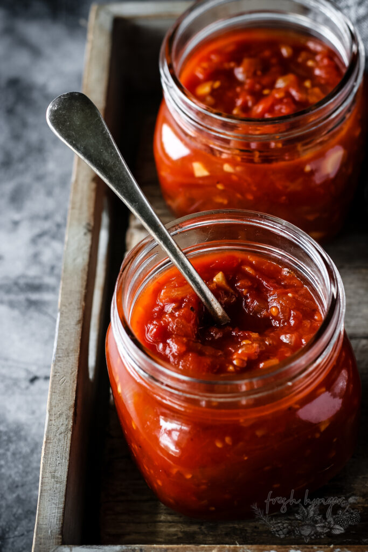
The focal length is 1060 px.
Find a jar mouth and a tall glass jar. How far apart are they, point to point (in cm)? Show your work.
Jar mouth: at (251, 376), depth ≈ 34.7 cm
Tall glass jar: at (238, 409), depth ≈ 35.0 cm
Offset across the image ≈ 1.2 cm
Depth offset = 35.0 − 34.7 = 0.3 cm
Distance = √(offset across the image² + depth offset²) = √(1.2² + 0.3²) = 1.2 cm
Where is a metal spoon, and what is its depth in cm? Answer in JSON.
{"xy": [120, 180], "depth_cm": 37.0}
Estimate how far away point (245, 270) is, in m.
0.39
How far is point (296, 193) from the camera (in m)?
0.43
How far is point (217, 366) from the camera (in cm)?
36.2
